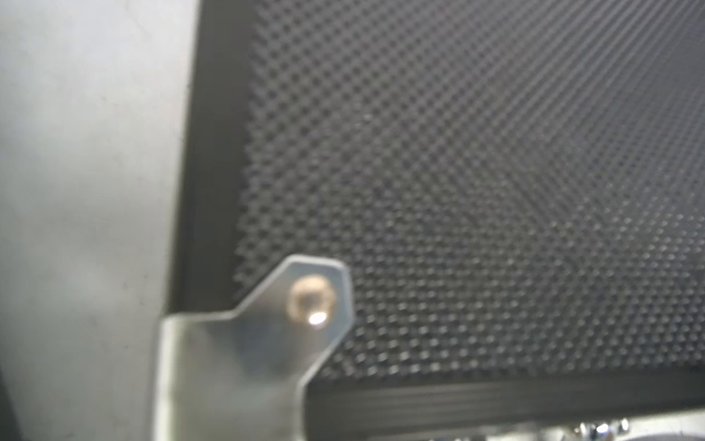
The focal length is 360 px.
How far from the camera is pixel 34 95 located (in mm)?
93

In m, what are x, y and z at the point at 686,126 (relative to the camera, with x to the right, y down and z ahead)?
(0.080, -0.021, 0.084)

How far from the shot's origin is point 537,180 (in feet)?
0.23

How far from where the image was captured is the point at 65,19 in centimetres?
10.0

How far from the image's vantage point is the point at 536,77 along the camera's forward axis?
2.99 inches

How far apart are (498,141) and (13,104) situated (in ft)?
0.38

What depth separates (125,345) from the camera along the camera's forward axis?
86mm

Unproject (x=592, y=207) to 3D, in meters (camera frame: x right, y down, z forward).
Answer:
(0.049, -0.002, 0.072)

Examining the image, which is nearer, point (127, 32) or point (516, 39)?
point (516, 39)

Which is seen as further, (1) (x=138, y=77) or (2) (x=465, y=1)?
(1) (x=138, y=77)

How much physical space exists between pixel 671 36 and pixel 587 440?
108 millimetres

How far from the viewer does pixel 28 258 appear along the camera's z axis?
85 millimetres

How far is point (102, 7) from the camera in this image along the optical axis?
0.10m

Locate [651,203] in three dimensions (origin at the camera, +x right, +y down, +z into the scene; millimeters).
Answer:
(65, -3, 76)

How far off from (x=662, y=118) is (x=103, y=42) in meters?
0.14

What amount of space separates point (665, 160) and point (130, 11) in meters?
0.14

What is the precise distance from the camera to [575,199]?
0.07 meters

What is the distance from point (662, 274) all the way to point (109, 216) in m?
0.13

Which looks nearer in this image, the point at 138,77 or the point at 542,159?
the point at 542,159

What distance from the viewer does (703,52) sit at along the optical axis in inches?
3.61
